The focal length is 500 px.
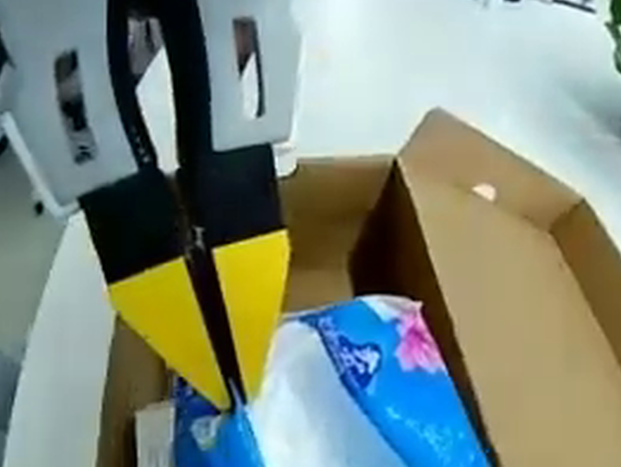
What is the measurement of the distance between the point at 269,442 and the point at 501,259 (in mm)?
199

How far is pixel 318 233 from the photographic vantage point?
1.108 feet

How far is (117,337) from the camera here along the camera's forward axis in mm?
216

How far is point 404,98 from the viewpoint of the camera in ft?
1.882

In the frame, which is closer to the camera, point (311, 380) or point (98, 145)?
point (98, 145)

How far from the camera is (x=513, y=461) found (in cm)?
16.1

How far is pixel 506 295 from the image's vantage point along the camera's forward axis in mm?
253

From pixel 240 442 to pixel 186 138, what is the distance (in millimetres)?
82

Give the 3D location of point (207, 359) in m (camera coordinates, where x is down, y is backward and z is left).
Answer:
(0.031, -0.126, 0.028)

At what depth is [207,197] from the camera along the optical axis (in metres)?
0.124

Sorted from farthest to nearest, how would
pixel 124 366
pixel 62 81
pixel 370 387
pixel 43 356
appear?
pixel 43 356 → pixel 124 366 → pixel 370 387 → pixel 62 81

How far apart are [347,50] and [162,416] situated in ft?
1.972

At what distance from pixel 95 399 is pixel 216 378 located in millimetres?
206

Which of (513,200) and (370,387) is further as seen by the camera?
(513,200)

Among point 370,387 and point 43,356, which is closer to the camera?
point 370,387

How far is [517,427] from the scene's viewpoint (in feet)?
0.583

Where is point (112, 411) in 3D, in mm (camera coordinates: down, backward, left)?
(71, -194, 89)

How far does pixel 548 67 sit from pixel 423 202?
1.863 feet

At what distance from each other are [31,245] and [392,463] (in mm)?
1750

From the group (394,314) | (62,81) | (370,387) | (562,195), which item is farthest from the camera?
(562,195)

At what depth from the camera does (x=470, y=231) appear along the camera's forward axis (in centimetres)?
28.4

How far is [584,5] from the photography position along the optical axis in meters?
1.076

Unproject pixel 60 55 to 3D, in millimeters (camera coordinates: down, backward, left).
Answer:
(-42, -102, 61)
